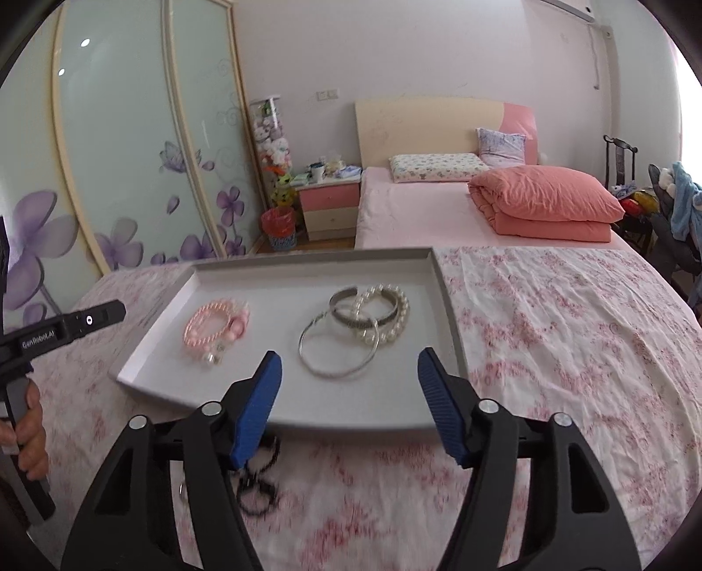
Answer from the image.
(1) The grey cuff at 364,308 and the grey tray at 448,308: distance? Reply in plain English.
Solution: Somewhere around 8.6 cm.
(2) What's the distance to the grey cuff at 364,308 from the camera position? Reply in plain English.
Solution: Somewhere near 27.3 cm.
(3) Give me the depth of the bed at 439,211. Reply in plain English.
Solution: 120.0 cm or so.
(4) Where along the depth axis is the floral cloth at 571,352, counting from the camera? Reply in plain English.
Solution: Its depth is about 18.3 cm.
(5) From where the camera is, is the grey tray at 448,308 the more distant one compared to the spot at 509,239?
Solution: no
(6) The spot at 507,81: more than 300 cm from the lens or not?
Solution: no
(7) How far is the spot at 460,153 from where the picture was taken? Reply in plain English.
Solution: 171.7 cm or so.
(8) The spot at 216,435 from the spot at 248,449, distance? Reply in plain English.
Solution: Straight line: 1.1 cm.
